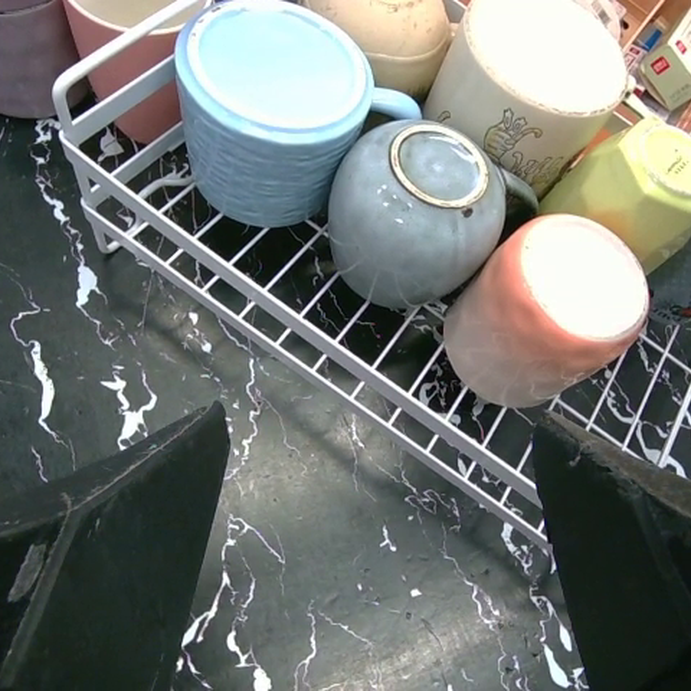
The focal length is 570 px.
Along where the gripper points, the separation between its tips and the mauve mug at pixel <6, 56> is 10.4 in.
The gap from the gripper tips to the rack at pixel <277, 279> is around 10.0 in.
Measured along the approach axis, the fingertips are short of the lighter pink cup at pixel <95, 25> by 9.7 in.
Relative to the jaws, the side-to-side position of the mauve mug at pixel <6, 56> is 8.9 in to the left.
